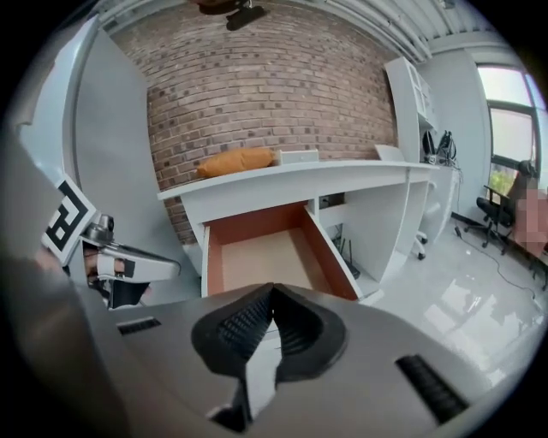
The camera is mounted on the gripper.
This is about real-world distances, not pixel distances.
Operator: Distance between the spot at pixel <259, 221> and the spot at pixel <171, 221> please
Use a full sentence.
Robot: The real-world distance between the spot at pixel <259, 221> and the spot at pixel <171, 221> is approximately 73.0cm.
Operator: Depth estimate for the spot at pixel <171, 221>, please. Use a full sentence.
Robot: The spot at pixel <171, 221> lies at roughly 72.4cm from the camera.
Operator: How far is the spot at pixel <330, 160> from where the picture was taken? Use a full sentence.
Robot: The spot at pixel <330, 160> sits 88.9cm from the camera.
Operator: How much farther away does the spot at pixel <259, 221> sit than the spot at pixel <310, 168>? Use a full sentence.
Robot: With the spot at pixel <310, 168> set to zero depth, the spot at pixel <259, 221> sits at 15.1cm.
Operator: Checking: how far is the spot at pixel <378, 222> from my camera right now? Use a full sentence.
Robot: The range from the camera to the spot at pixel <378, 222> is 63.0cm.
